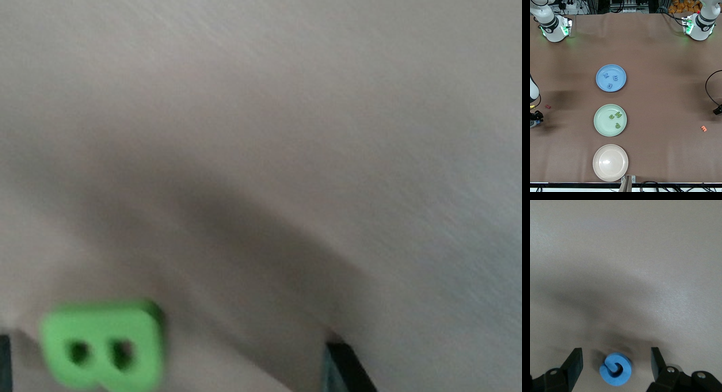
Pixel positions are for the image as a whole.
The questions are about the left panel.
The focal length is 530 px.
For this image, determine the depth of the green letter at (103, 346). 0.138 m.
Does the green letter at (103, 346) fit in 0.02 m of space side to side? No.
